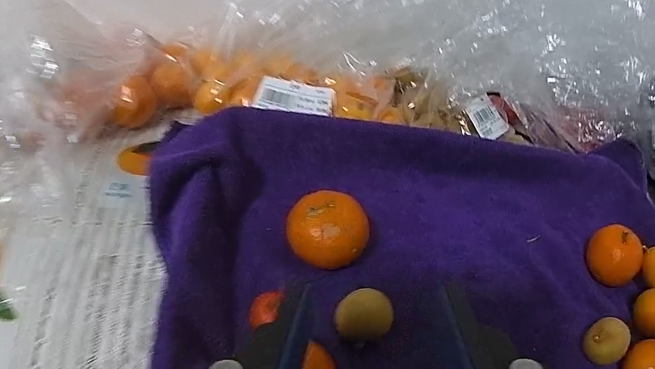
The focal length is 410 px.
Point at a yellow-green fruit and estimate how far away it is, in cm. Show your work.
Position in the image: (363, 313)
Opposite edges: (334, 319), (392, 309)
Size in the image = √((392 − 334)² + (319 − 309)²) = 59 px
Physical size ≈ 2.7 cm
Distance from the camera = focal length × physical size / size in the image = 410 × 2.7 / 59 = 18.8 cm
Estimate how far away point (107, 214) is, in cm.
20.3
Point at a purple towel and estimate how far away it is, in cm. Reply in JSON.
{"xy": [448, 207], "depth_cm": 27.3}
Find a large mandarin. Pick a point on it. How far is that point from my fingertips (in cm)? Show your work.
Where the fingertips would meet: at (374, 295), depth ≈ 13.1 cm
Large mandarin: at (327, 230), depth ≈ 19.6 cm
Forward = object depth − fingertip depth = 19.6 − 13.1 = 6.5 cm
Right of the fingertips ≈ -2.3 cm
Down from the fingertips ≈ -1.5 cm
Total distance = √(forward² + right² + down²) = √(6.5² + (-2.3)² + (-1.5)²) = 7.1 cm
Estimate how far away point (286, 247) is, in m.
0.214
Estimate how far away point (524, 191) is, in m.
0.302
